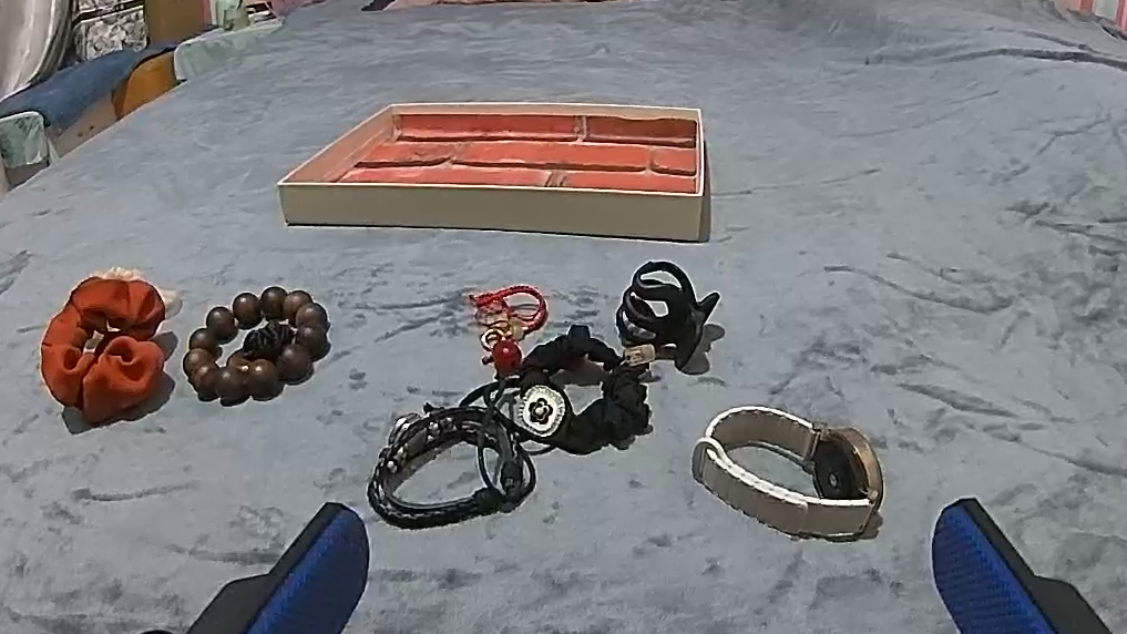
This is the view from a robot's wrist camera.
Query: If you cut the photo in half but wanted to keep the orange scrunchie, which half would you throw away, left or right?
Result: right
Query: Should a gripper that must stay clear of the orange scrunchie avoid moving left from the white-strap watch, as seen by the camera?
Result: yes
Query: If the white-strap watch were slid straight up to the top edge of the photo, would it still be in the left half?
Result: no
